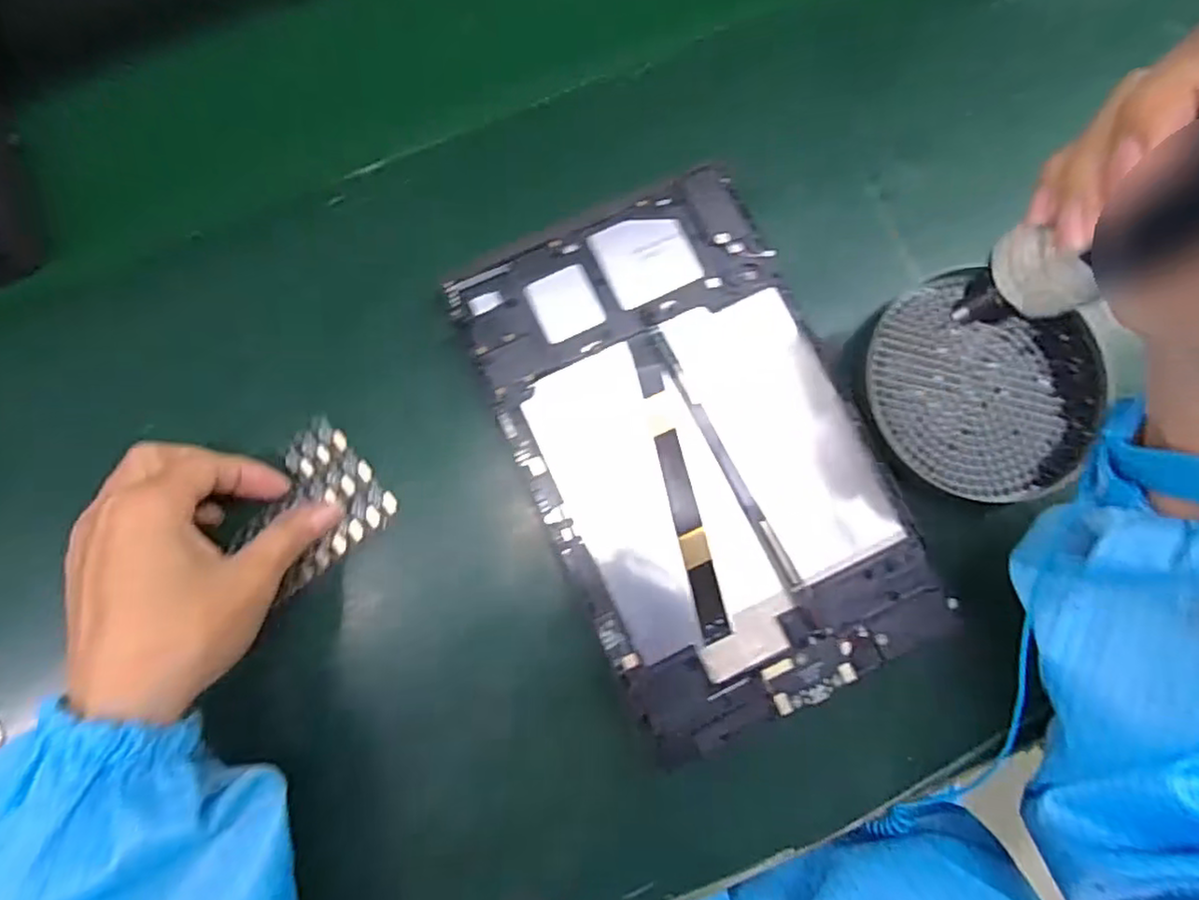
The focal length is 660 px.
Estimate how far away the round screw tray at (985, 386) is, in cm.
32.4
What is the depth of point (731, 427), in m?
0.300
